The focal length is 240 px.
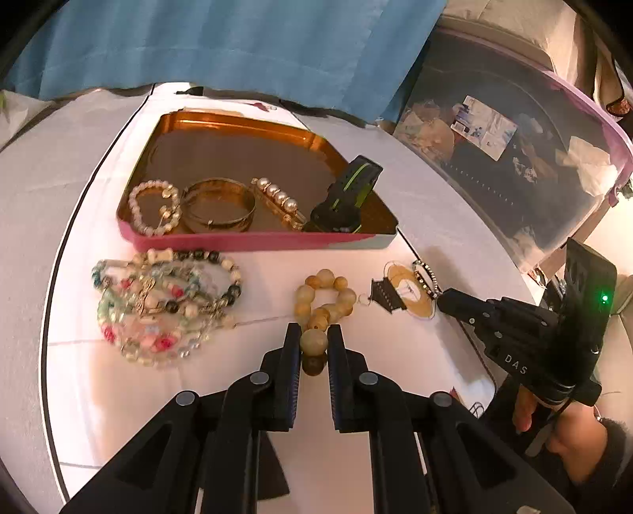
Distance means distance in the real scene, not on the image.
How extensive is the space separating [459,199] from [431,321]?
40.8cm

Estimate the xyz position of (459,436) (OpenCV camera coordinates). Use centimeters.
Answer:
(4.1, 4.7, 4.7)

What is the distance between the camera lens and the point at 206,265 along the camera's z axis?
0.468 feet

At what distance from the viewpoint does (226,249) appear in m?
0.15

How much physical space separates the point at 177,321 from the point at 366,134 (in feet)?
2.03

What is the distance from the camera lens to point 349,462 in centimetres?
9.6

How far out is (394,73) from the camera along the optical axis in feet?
1.48

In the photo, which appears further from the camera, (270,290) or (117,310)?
(270,290)

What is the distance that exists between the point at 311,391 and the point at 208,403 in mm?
65

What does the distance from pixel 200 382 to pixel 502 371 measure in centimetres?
27.3

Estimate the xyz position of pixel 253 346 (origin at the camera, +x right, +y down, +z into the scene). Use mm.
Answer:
(-33, 42, 124)

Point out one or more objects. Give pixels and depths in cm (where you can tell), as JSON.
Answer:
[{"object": "amber bead bracelet", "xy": [325, 299]}, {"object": "gold bangle", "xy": [220, 204]}, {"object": "clear storage bin", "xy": [514, 158]}, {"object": "gold-lined tin tray", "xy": [253, 240], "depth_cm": 15.9}, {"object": "pearl bracelet", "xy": [152, 208]}, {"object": "black-and-green watch", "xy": [344, 198], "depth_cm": 18.0}]

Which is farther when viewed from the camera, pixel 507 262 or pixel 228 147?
pixel 507 262

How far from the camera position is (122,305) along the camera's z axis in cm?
10.1

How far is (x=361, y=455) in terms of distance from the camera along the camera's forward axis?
10.1 centimetres

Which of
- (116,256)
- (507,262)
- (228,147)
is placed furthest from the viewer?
(507,262)

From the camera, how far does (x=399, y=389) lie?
0.07m

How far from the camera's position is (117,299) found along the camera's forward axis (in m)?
0.10
